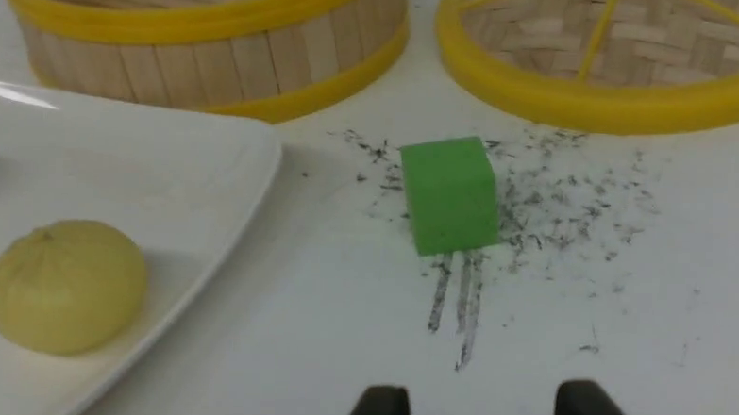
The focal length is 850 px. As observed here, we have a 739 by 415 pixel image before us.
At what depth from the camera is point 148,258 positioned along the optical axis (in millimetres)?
374

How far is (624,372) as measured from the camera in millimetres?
299

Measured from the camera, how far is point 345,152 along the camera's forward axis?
0.43 m

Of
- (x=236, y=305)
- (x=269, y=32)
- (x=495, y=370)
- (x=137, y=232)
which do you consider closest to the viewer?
(x=495, y=370)

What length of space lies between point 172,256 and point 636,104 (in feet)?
0.76

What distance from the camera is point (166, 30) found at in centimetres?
42.9

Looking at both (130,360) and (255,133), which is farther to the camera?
(255,133)

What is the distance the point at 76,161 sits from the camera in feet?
1.45

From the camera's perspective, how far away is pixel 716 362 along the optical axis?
0.30 m

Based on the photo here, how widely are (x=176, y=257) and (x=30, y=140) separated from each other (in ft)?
0.46

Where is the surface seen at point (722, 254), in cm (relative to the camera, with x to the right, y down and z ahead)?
(14.6, 1.9, 34.4)

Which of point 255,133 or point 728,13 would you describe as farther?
point 728,13

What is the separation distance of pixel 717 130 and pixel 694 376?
17.0 cm

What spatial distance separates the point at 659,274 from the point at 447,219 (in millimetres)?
89

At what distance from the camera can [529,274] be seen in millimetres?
346

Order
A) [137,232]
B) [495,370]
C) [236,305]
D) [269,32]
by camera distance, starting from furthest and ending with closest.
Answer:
[269,32] → [137,232] → [236,305] → [495,370]

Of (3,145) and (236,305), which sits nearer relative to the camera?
(236,305)

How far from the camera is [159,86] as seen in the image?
1.465ft

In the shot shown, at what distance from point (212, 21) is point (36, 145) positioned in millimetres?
115

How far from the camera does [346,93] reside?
480 millimetres

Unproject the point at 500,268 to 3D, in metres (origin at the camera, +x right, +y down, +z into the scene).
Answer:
(0.054, 0.025, 0.351)

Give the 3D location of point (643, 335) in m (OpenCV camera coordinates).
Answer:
(0.102, 0.048, 0.312)

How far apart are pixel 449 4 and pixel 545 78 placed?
11.8 centimetres
